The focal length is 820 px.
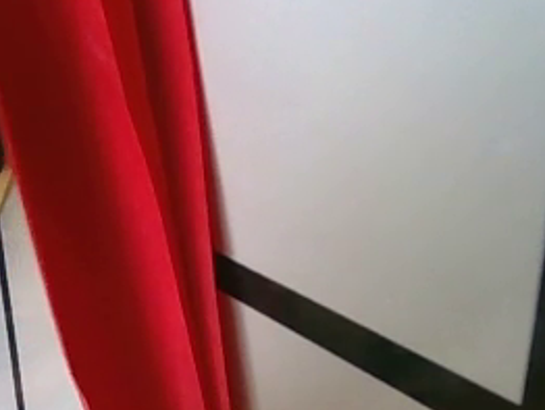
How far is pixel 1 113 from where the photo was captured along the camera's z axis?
0.095 m

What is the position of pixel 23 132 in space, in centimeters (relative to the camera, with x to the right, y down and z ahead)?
(-2.9, -0.9, 9.4)

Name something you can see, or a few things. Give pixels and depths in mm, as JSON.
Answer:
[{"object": "folded layers", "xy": [44, 42], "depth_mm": 90}]

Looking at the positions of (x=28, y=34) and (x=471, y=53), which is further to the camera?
(x=28, y=34)

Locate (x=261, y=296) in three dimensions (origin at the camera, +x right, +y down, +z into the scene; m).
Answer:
(-0.001, 0.009, 0.078)

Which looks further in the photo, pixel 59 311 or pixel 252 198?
pixel 59 311

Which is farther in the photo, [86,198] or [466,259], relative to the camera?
[86,198]

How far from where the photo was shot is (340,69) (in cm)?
6.4

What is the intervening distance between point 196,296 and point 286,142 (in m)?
0.021

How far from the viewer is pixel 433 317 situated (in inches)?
2.41

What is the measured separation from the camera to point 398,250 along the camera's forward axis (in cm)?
6.3

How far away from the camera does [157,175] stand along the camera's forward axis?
0.269 ft

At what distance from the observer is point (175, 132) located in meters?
0.080

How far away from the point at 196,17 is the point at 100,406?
4.7 cm

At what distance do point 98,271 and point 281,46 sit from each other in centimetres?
3.8

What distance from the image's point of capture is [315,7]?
6.4cm

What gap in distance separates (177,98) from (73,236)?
0.024m

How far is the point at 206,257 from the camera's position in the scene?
0.265 feet
